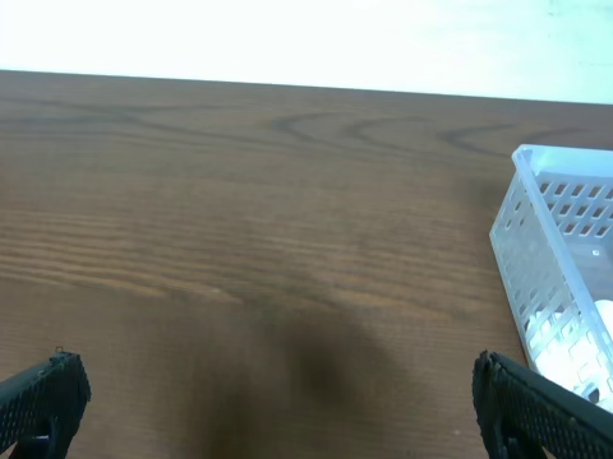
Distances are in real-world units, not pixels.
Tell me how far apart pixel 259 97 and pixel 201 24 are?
0.371 ft

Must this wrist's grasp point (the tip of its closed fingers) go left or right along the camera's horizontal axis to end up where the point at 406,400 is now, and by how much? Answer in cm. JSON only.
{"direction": "right", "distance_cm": 7.4}

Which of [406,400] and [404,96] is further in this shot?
[404,96]

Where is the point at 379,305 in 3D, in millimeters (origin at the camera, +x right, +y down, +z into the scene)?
(57, 60, 330)

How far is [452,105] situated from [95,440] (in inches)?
20.94

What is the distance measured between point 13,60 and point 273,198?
45.4cm

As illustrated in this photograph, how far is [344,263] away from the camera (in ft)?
1.169

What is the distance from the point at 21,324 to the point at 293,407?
21.0 centimetres

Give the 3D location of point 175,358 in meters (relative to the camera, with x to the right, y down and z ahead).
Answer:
(-0.092, 0.092, 0.286)

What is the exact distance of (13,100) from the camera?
505mm

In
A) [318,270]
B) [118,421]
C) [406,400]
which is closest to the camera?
[118,421]

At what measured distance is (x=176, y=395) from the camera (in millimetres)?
268

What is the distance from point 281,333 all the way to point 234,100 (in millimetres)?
341

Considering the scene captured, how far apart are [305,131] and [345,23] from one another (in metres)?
0.141

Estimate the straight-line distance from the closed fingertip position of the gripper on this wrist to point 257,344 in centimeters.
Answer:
21.1

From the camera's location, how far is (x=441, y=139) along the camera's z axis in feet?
1.625

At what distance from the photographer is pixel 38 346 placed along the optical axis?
0.283m

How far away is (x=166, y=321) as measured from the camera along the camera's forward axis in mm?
305

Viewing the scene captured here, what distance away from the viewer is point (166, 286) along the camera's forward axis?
0.327 metres

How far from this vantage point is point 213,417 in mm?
261

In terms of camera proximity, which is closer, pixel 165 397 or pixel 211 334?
pixel 165 397

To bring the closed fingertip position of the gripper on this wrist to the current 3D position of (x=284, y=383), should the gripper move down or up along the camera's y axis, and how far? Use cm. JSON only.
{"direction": "down", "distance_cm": 7.0}

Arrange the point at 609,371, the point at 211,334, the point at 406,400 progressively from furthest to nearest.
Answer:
1. the point at 211,334
2. the point at 406,400
3. the point at 609,371

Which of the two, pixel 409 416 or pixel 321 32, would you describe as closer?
pixel 409 416

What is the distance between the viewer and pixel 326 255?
0.362m

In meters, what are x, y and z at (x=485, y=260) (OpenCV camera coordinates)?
(0.155, 0.027, 0.371)

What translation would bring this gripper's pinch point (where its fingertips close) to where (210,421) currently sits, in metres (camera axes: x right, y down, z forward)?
(-0.053, 0.089, 0.164)
